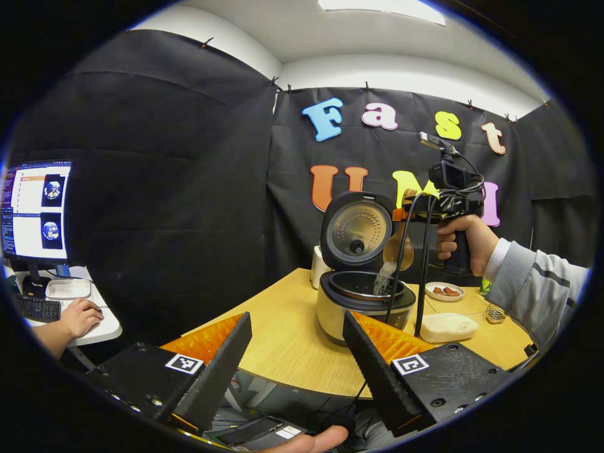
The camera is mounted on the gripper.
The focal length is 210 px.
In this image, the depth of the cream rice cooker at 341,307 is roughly 14.2 inches.
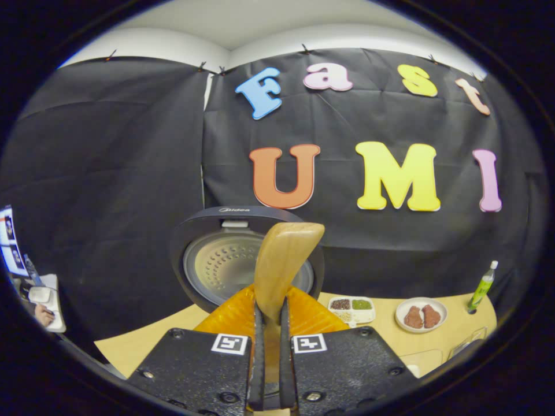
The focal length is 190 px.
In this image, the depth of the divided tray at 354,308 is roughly 20.1 inches.
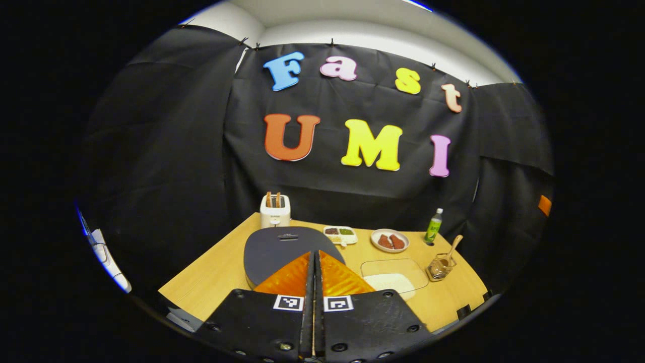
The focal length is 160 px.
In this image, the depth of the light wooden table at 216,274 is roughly 13.0 inches.
